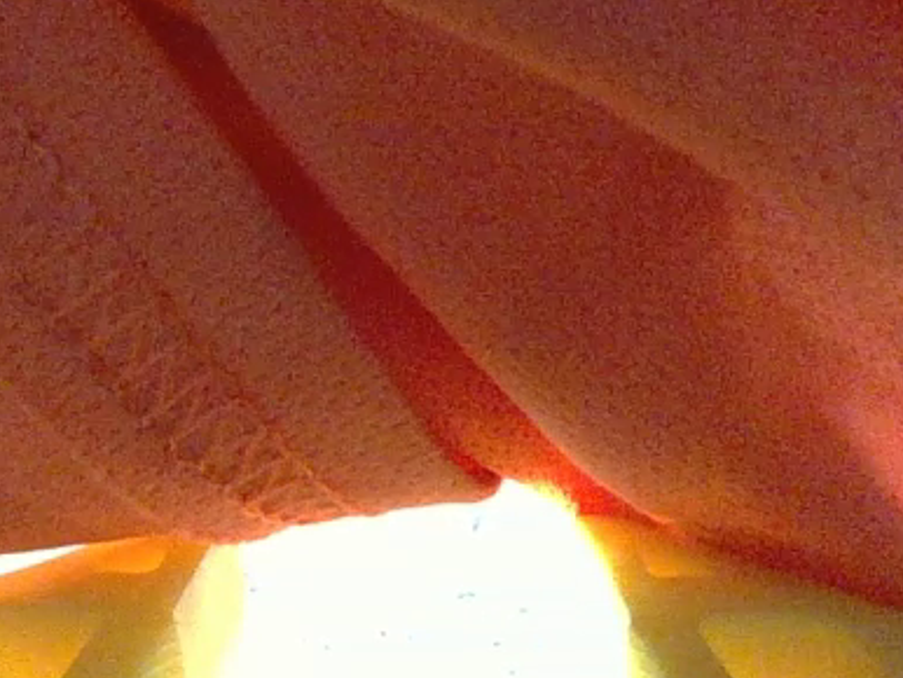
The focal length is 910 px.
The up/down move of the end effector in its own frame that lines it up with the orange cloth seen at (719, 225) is 4.2 centimeters up.
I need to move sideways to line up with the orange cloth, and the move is 2.4 centimeters right.
